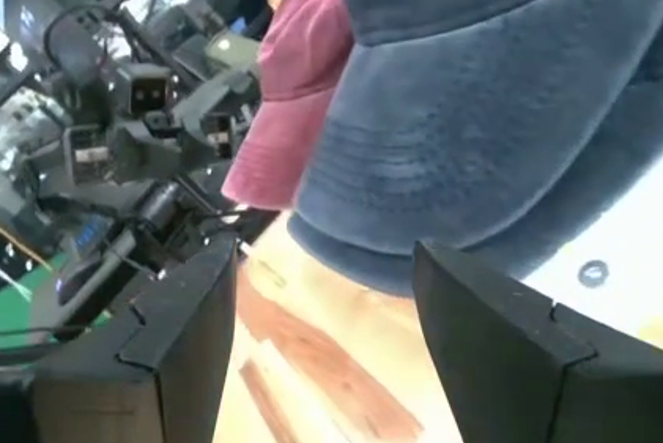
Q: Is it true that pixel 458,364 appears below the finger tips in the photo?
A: yes
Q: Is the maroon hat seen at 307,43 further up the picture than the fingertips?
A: yes
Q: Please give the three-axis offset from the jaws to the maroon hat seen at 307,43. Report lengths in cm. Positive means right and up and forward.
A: (0.0, 3.0, 13.8)
